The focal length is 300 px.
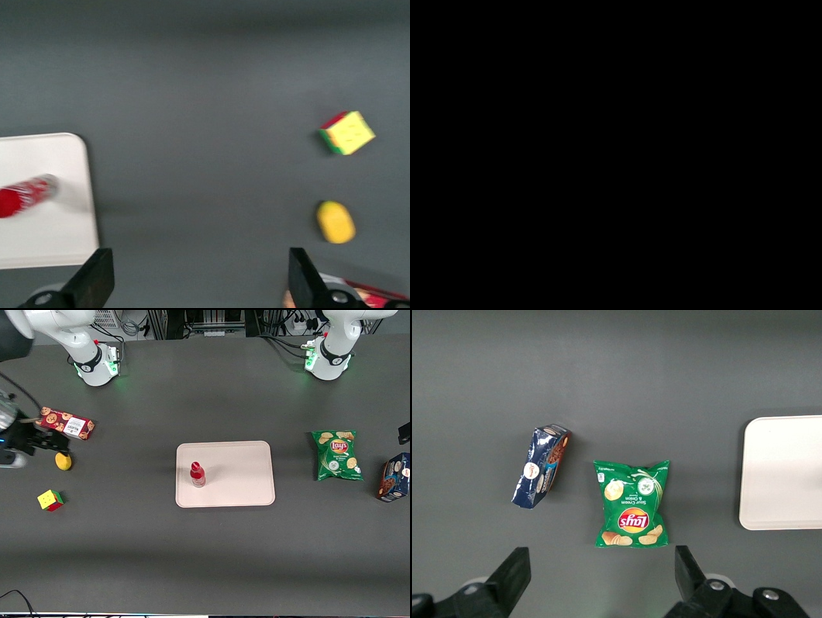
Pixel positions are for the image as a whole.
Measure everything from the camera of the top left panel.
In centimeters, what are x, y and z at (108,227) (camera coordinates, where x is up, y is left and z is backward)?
(-14.9, 19.5, -61.1)

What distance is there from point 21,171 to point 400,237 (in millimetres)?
766

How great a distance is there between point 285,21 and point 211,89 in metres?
0.187

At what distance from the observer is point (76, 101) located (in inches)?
23.14

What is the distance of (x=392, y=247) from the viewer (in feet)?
1.894

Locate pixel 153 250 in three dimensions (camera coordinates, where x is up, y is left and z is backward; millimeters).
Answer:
(-196, 103, -610)

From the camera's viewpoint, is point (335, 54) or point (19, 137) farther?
point (19, 137)

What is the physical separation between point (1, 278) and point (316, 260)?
652 mm

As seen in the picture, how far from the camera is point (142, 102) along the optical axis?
580mm

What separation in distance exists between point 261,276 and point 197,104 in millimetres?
366

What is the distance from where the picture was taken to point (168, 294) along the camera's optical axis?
618mm

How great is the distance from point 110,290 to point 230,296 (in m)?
0.530

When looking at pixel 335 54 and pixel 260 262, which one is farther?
pixel 260 262

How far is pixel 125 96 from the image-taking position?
581 mm

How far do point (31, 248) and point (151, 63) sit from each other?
44.8cm

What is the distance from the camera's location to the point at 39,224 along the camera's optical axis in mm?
618

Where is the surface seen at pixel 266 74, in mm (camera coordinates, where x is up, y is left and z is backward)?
(151, -116, -559)

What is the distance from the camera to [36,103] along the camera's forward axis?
1.948ft

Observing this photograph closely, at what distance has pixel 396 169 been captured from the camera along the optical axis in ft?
1.840

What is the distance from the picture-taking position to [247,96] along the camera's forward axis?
1.854 feet

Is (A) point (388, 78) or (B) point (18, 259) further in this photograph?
(B) point (18, 259)
